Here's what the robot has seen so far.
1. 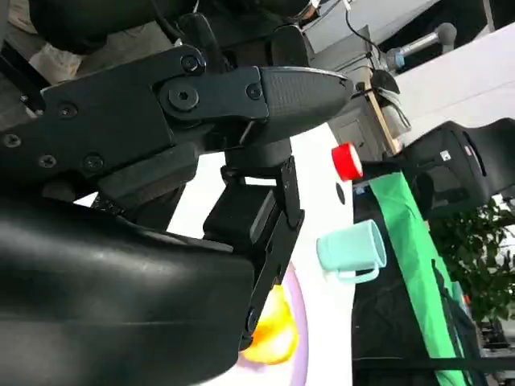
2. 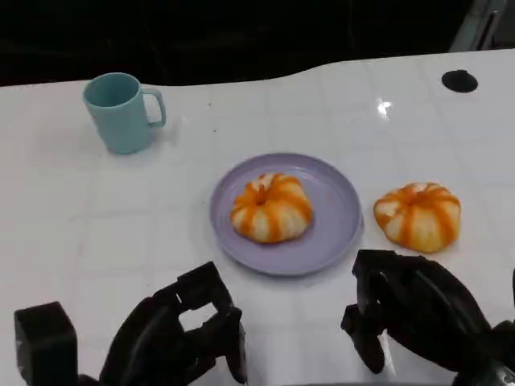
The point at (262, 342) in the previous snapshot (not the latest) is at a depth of 10.2 inches.
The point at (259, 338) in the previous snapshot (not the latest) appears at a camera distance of 10.2 inches.
